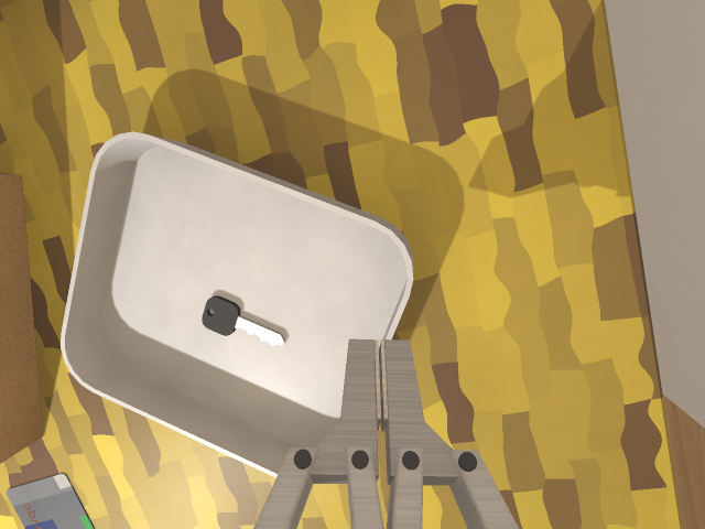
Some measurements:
Can you tell how far the tray at (x=245, y=256) is from the camera, in centimeters?
Answer: 18.5 centimeters
What depth does the camera see the key at (x=232, y=321) at, in centimeters?
Answer: 19.0 centimeters
Report the point-to-point distance between the surface at (x=78, y=397) and the tray at (x=245, y=256). Give it in centimeters.
Answer: 14.4 centimeters
Range to the surface at (x=583, y=358), in centimeters?
Answer: 16.9 centimeters
In this picture, how far from the camera is the surface at (x=545, y=192), in centimeters?
Answer: 15.9 centimeters
